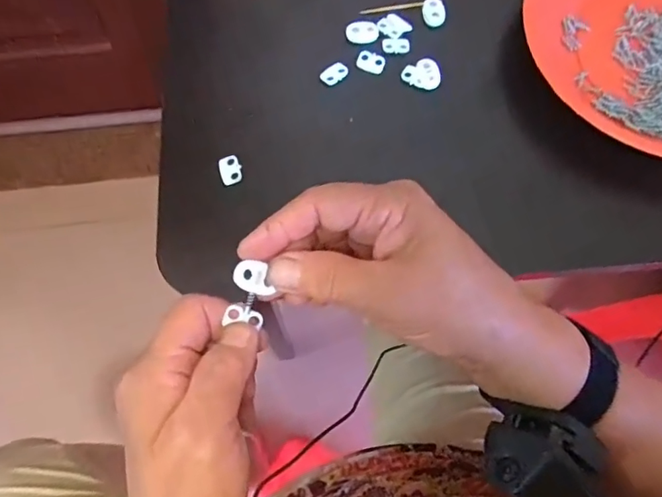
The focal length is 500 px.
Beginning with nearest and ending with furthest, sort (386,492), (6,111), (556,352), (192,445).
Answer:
(192,445) < (556,352) < (386,492) < (6,111)

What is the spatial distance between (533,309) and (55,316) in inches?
52.36

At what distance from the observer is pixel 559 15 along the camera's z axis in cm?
35.2

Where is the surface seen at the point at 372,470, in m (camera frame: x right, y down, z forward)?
(0.029, 0.157, 0.350)

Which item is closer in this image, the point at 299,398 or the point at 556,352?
the point at 556,352

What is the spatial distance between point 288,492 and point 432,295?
0.238 metres

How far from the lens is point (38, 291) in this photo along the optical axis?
4.172ft

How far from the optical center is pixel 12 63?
1.151 metres

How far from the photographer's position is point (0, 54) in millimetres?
1133

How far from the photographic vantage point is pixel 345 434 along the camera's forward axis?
93.4 centimetres

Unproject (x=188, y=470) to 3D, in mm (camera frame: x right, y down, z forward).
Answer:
(-54, 83, 187)

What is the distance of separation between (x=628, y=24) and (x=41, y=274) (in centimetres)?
135.2

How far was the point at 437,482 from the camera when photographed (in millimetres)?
322

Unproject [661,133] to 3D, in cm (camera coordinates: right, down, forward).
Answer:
(20.8, -7.2, 31.2)

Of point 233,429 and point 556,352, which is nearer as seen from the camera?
point 233,429

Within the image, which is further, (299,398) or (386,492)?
(299,398)

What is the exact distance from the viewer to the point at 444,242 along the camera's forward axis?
21.6 cm

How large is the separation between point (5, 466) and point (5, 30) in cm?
104.0

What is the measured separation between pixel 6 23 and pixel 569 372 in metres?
1.339

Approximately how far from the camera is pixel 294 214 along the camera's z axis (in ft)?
0.737

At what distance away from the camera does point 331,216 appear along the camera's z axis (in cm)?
22.3

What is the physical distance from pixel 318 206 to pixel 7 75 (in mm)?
1256

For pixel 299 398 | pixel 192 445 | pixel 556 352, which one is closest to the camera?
pixel 192 445
